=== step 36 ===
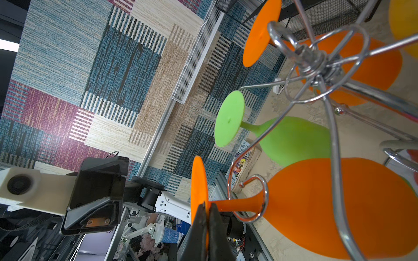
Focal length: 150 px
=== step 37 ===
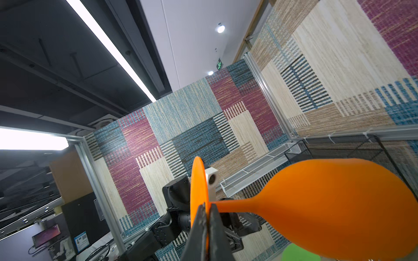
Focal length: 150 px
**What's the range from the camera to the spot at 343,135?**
54.0 cm

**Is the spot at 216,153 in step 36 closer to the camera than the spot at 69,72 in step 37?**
yes

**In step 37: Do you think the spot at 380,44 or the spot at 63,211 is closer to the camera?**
the spot at 380,44

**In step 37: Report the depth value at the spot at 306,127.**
74.7 cm

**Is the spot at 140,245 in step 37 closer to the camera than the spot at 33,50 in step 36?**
yes

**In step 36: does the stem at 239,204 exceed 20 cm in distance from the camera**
no

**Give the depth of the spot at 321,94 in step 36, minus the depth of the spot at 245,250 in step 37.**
-66.9 cm

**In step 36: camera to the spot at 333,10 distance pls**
46.8 cm

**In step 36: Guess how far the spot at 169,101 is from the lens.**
65.2 cm

